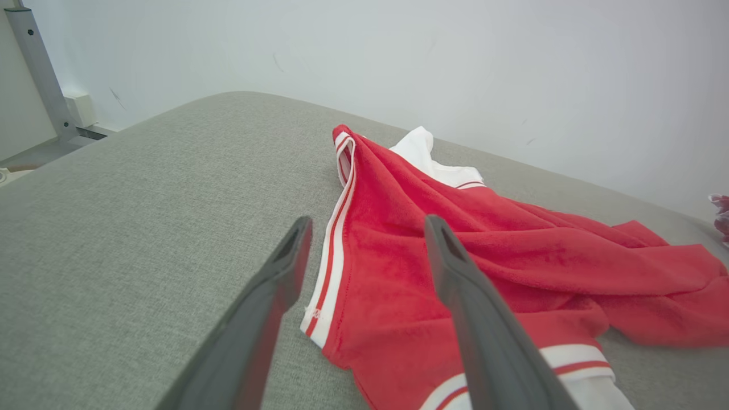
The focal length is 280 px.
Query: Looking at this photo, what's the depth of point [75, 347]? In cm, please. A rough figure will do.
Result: The camera is 14 centimetres from point [75, 347].
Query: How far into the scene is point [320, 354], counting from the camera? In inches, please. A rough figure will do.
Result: The camera is 6 inches from point [320, 354].
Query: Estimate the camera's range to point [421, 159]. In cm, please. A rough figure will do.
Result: Roughly 32 centimetres.
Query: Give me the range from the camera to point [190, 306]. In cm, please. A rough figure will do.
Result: About 17 centimetres.
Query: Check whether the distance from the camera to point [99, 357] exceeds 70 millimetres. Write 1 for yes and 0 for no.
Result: 1
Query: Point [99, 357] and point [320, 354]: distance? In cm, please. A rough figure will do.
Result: Around 12 centimetres.
